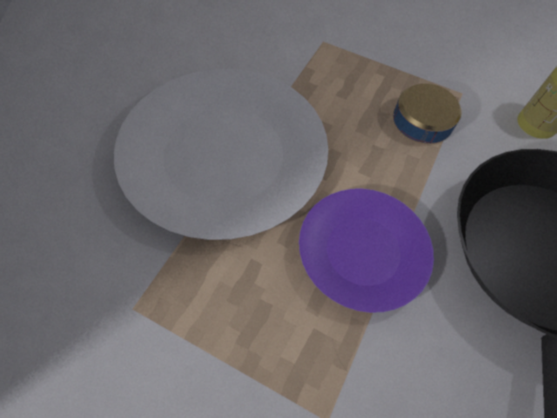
Q1. depth from camera for the plate at (365,250)
I need it in millimetres. Answer in JSON.
A1. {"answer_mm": 476}

Q2. How far is the spot at (198,165) from where the picture was taken? I need it in millimetres. Answer in JSON.
A2. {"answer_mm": 525}

Q3. If you measured straight from the can at (426,113) to the plate at (365,250) with a ruler, what would you get? I need it in millimetres. Answer in JSON.
A3. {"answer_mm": 208}

Q4. How distant is the spot at (198,165) from the spot at (310,155)? I need it in millimetres. Answer in JSON.
A4. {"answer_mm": 143}

Q5. Estimate the true distance between the spot at (322,169) and the spot at (206,350). I need it in millimetres. Answer in JSON.
A5. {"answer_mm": 247}

